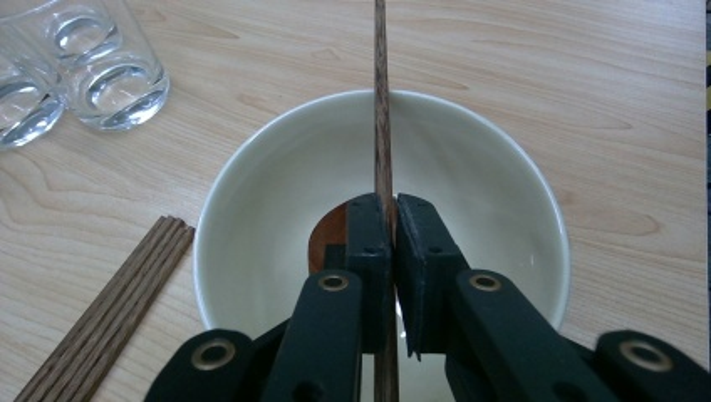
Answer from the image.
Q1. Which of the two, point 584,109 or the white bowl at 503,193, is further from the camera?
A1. point 584,109

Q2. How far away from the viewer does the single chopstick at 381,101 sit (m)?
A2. 0.142

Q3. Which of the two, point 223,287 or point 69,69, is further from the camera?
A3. point 69,69

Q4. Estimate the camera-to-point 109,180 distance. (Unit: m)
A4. 0.222

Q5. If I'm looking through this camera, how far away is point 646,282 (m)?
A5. 0.171

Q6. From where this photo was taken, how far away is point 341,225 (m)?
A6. 0.159

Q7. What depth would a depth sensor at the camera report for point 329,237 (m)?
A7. 0.147

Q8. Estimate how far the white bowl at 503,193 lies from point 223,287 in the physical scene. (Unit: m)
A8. 0.107

